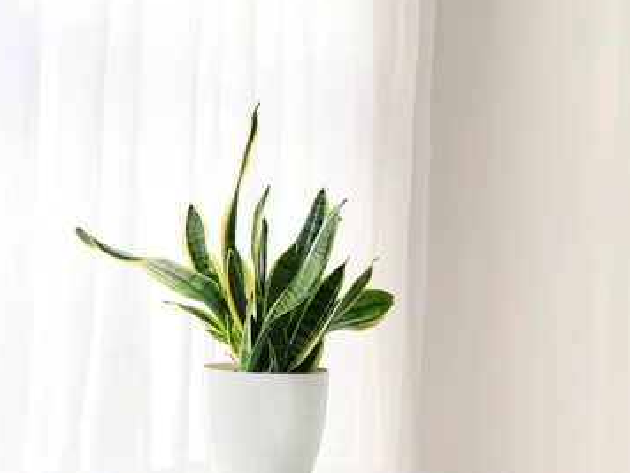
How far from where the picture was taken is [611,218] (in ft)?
11.1

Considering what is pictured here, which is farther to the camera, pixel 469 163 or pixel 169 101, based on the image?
pixel 469 163

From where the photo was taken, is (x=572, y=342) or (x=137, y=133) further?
(x=572, y=342)

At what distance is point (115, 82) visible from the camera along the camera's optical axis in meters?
2.56

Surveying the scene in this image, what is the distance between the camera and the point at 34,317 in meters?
2.40

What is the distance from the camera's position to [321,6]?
3206 millimetres

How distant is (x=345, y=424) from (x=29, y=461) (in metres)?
1.01

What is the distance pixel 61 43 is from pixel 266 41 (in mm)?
675

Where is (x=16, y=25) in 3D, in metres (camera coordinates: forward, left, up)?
(2.34, 0.46, 0.33)

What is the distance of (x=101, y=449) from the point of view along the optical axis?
2.52m

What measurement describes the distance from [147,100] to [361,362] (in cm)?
92

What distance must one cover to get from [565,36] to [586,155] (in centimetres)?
28

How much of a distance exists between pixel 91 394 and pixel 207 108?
60 centimetres

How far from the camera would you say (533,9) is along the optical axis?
3.50 metres

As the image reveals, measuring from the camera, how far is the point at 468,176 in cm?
357

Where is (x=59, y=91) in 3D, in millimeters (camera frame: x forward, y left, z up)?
(2431, 415, 235)

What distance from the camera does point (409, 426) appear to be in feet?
11.4

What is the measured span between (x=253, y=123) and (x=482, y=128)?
144 cm

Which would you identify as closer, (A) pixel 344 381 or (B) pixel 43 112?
(B) pixel 43 112

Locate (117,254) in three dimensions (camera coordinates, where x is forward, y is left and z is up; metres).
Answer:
(2.00, 0.26, -0.02)

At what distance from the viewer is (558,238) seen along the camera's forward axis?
11.3 feet

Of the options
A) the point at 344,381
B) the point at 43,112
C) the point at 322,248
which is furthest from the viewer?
the point at 344,381

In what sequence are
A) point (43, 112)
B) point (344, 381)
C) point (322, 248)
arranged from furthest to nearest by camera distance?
point (344, 381), point (43, 112), point (322, 248)
